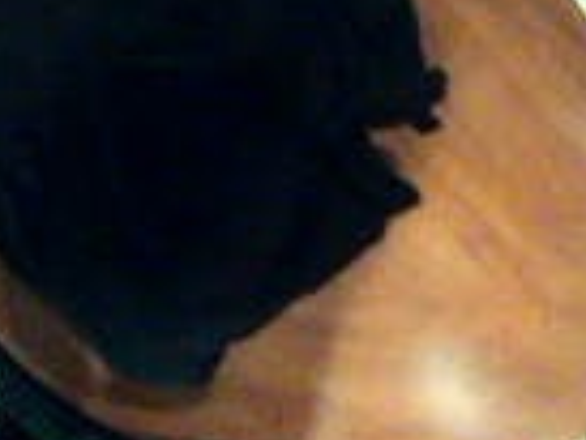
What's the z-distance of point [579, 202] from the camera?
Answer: About 25.3 centimetres.
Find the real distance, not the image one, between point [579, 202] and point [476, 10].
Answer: roughly 24.2 centimetres
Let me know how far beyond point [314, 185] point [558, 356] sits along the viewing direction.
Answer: Depth difference is 12.2 centimetres.
